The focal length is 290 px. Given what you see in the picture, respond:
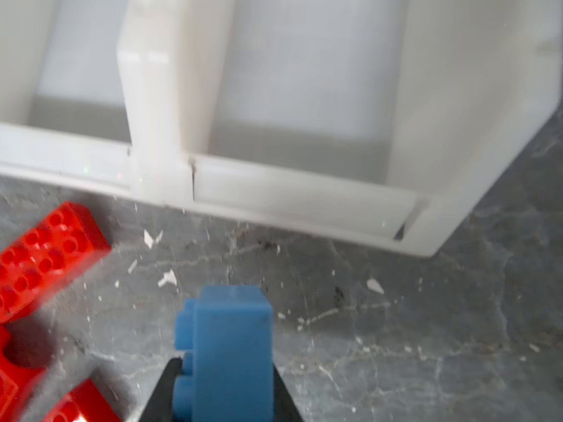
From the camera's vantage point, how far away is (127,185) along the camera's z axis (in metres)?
0.123

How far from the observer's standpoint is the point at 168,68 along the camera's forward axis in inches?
3.45

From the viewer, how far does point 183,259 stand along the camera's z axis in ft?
0.507

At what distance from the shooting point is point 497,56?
105mm

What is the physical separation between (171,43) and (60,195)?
0.418 ft

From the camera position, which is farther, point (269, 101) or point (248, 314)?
point (269, 101)

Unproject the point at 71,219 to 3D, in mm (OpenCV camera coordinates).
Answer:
(-113, 4, 134)

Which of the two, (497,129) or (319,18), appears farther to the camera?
(319,18)

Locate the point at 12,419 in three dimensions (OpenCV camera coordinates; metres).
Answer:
(-0.142, 0.105, 0.125)

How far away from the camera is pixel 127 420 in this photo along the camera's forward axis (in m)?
0.141

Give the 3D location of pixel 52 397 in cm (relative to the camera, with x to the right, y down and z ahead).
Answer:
(-12.9, 10.0, 13.8)

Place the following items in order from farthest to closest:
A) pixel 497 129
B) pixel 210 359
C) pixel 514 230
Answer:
pixel 514 230 → pixel 497 129 → pixel 210 359

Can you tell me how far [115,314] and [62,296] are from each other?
3.5 cm

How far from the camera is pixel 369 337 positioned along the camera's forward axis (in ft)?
0.522

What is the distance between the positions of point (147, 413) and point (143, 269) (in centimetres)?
10.2

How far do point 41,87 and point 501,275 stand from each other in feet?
0.918

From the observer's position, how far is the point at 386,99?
0.172 metres

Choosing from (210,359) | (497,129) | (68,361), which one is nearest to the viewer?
(210,359)

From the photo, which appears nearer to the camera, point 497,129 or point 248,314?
point 248,314

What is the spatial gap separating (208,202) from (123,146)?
44 millimetres

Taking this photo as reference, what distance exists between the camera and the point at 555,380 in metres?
0.165

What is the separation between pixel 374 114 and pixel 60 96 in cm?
18.9

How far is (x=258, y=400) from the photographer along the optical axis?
0.228 feet
